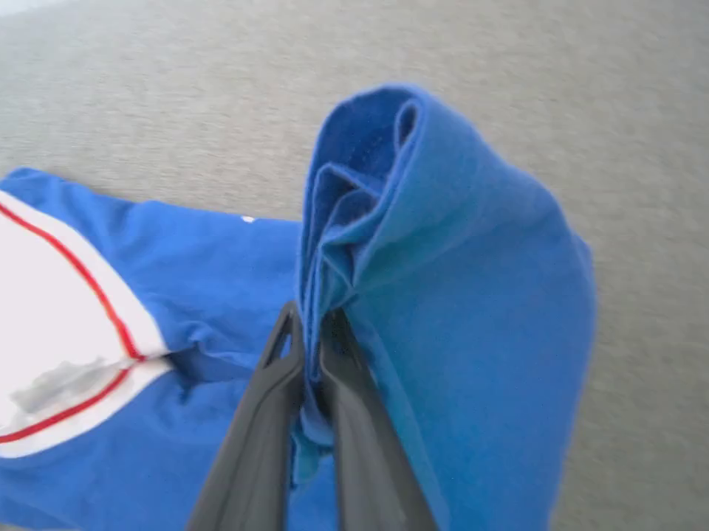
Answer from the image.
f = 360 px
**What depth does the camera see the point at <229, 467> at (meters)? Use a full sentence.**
From the lens, the point at <229, 467> is about 0.055 m away.

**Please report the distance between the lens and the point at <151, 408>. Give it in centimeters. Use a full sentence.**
Looking through the camera, the point at <151, 408> is about 15.6 cm away.

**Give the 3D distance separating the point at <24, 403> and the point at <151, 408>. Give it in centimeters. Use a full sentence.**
In the real scene, the point at <24, 403> and the point at <151, 408> are separated by 6.7 cm, point to point.

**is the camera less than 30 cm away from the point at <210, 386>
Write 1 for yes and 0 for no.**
1

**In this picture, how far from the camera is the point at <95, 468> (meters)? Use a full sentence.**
Measured from the camera, the point at <95, 468> is 0.152 m away.

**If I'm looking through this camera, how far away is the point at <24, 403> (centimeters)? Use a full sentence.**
From the viewpoint of this photo, the point at <24, 403> is 15.5 cm away.

